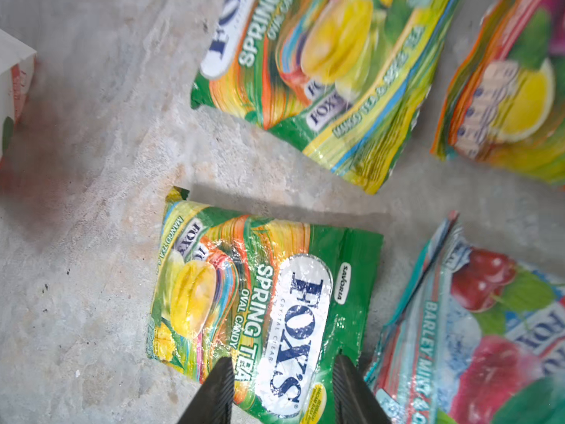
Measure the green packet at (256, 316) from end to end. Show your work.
Real size ~ 14.3 cm
Opposite edges: (154, 293), (361, 341)
Size in pixels = sqrt((361 - 154)**2 + (341 - 293)**2) = 212 px
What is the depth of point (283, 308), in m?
0.151
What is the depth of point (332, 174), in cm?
17.2
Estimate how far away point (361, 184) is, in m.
0.146
